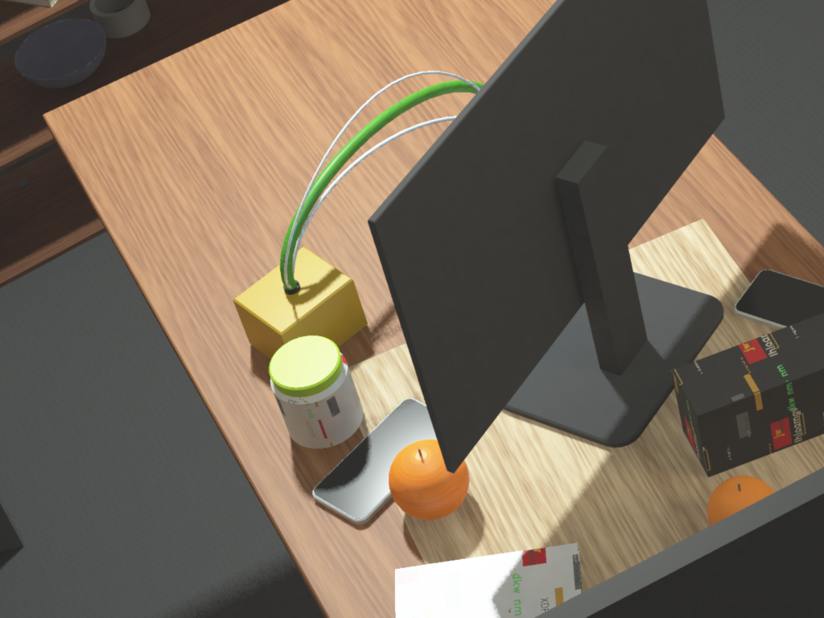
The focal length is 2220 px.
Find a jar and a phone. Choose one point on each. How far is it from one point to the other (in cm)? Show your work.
Jar: pixel (315, 392), depth: about 224.6 cm
Phone: pixel (372, 463), depth: about 226.6 cm
Difference in the image plane: about 9.3 cm
Depth difference = 226.6 - 224.6 = 2.0 cm
Straight-line distance = sqrt(difference in the image plane^2 + depth difference^2) = sqrt(9.3^2 + 2.0^2) = 9.5 cm
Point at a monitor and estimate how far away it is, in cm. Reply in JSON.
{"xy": [556, 228], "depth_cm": 213.3}
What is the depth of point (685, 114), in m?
2.291
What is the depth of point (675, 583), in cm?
153.4
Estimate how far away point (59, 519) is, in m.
3.393
